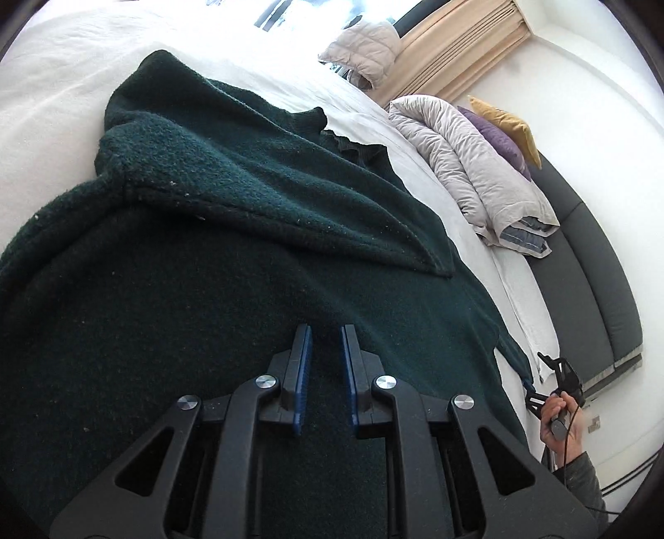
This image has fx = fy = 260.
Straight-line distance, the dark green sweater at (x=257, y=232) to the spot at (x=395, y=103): 58 inches.
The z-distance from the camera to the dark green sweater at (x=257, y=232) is 5 inches.
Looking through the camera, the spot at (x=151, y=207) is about 4 inches away.
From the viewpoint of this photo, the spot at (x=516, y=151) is 34 inches away.
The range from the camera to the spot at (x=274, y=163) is 7 inches.
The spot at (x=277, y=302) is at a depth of 5 inches.
